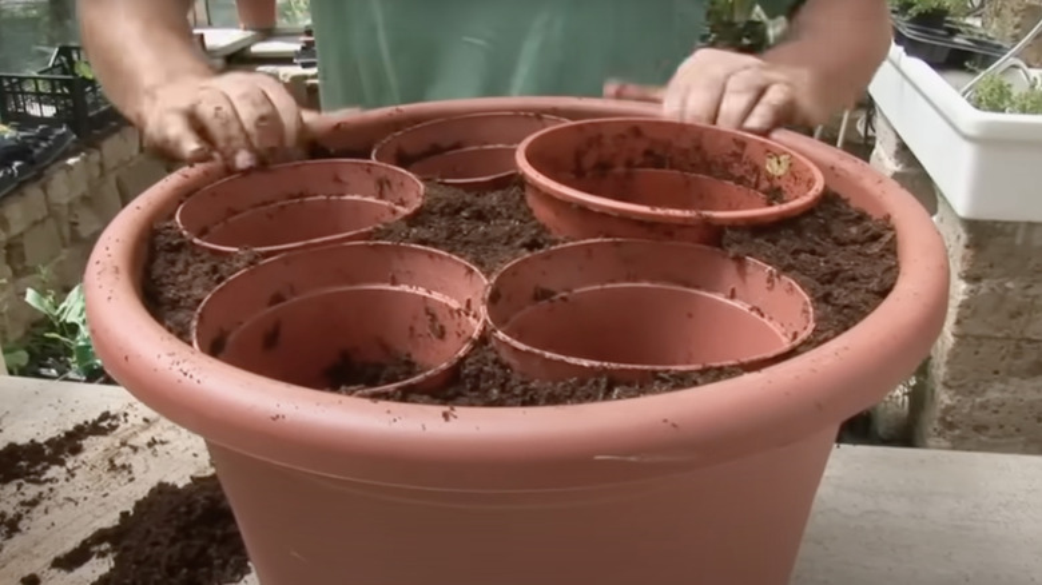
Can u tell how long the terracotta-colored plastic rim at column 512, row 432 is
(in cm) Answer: 33.3
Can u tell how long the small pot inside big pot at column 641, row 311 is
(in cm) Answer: 15.8
